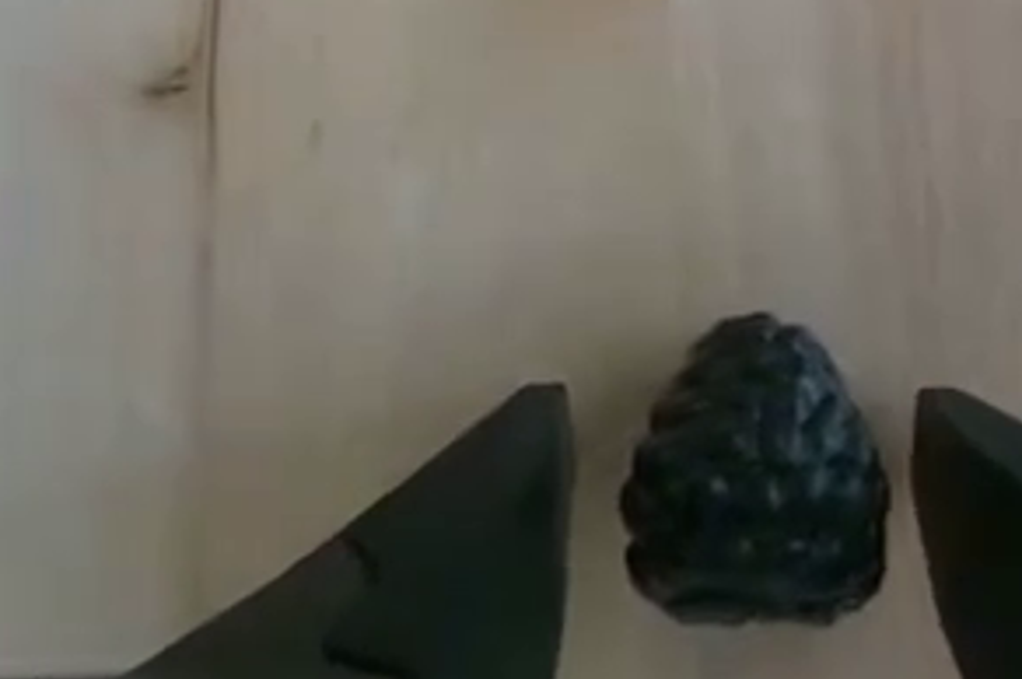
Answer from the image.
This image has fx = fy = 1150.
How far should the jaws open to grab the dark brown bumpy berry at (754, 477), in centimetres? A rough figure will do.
2cm
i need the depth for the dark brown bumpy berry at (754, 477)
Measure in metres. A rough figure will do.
0.10m
